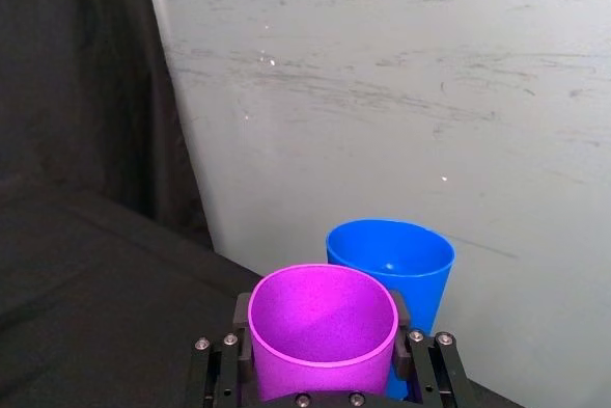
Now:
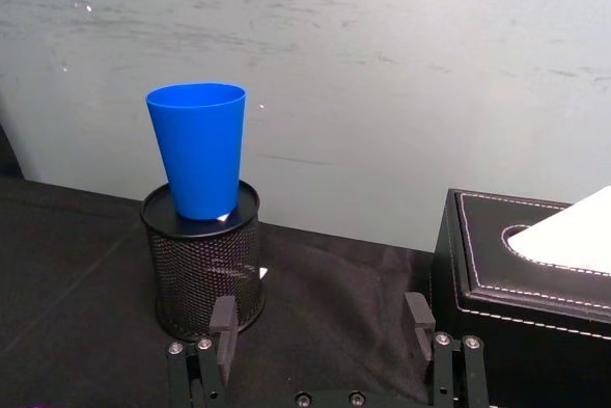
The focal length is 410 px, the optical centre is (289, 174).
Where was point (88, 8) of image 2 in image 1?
[272, 62]
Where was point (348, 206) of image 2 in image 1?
[548, 315]
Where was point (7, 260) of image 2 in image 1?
[161, 345]
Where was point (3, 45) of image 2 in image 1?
[200, 92]
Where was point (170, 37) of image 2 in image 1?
[348, 95]
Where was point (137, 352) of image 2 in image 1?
out of view
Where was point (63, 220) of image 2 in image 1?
[217, 303]
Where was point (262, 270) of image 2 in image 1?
out of view
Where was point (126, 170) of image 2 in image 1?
[291, 219]
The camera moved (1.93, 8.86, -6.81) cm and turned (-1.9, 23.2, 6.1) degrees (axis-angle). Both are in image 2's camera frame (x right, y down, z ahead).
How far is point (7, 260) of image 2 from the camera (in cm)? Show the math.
Same point in image 1: (161, 345)
Lens distortion: small
Corrected for the turn = (161, 345) rotated by (1.9, -23.2, -6.1) degrees = (-31, 393)
Disparity in y = 393 − 260 = 133 px
Pixels from centre = 393 − 174 = 219 px
Depth = (focal length × move down − pixels from centre × move ahead) ÷ disparity = (410 × 8.86 − 219 × (-6.81)) ÷ 133 = (3632.6 − (-1491.39)) ÷ 133 = 5123.99 ÷ 133 = 38.5 cm
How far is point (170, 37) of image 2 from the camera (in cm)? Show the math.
Same point in image 1: (348, 95)
Lens distortion: small
Corrected for the turn = (348, 95) rotated by (1.9, -23.2, -6.1) degrees = (169, 81)
Disparity in y = 81 − 37 = 44 px
Pixels from centre = 81 − 174 = -93 px
Depth = (focal length × move down − pixels from centre × move ahead) ÷ disparity = (410 × 8.86 − (-93) × (-6.81)) ÷ 44 = (3632.6 − 633.33) ÷ 44 = 2999.27 ÷ 44 = 68.2 cm
